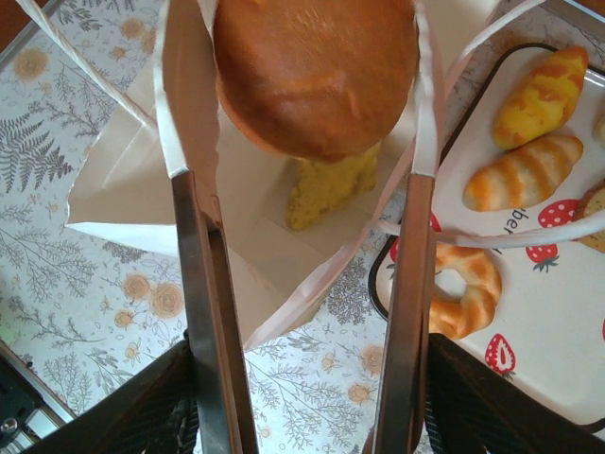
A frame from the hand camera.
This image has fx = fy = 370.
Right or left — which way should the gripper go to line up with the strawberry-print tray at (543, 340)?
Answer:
right
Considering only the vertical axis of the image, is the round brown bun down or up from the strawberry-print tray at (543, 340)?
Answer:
up
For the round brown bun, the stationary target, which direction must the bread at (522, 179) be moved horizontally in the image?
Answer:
left
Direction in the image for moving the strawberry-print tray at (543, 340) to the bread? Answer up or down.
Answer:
up
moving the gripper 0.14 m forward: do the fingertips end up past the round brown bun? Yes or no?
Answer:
Yes
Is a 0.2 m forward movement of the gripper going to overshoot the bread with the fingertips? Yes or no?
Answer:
No
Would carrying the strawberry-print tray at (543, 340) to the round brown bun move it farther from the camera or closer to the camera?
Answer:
closer
